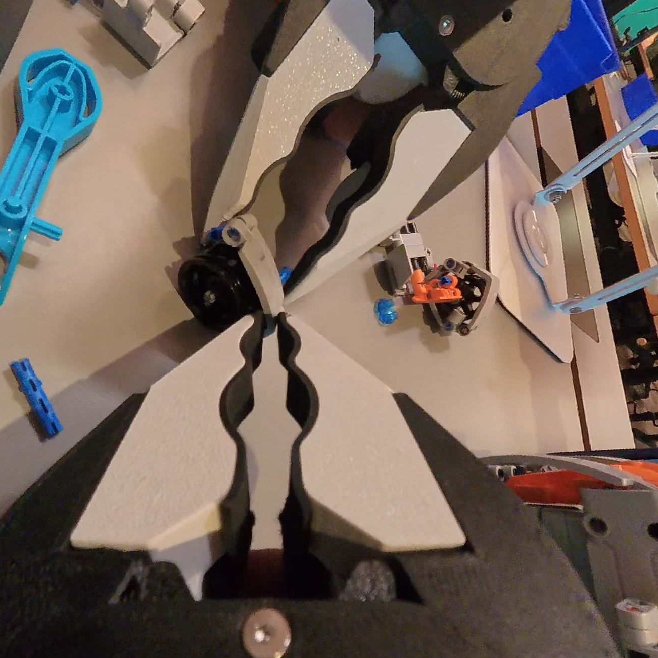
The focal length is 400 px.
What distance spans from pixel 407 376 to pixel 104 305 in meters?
0.18

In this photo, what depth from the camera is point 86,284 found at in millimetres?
131

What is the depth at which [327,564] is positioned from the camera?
72mm

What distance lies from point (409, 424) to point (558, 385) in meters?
0.39

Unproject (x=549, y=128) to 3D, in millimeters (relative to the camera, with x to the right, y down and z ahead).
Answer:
(307, -282, 658)

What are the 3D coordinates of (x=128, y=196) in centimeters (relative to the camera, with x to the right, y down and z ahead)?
(-7.9, -5.1, 15.2)

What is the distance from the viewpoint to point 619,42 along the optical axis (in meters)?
2.11

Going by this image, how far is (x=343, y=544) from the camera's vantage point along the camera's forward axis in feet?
0.22

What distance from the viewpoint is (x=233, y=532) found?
69 mm

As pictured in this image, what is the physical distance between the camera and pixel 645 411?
2.80 metres

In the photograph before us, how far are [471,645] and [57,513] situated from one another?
0.207ft

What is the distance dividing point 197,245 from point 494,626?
157 mm

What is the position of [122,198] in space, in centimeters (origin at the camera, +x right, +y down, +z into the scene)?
(-8.0, -5.0, 15.0)

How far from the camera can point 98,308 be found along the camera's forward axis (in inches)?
5.17

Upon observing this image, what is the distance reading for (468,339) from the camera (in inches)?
12.52

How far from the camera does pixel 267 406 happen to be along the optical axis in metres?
0.17

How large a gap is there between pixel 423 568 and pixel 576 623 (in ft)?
0.06
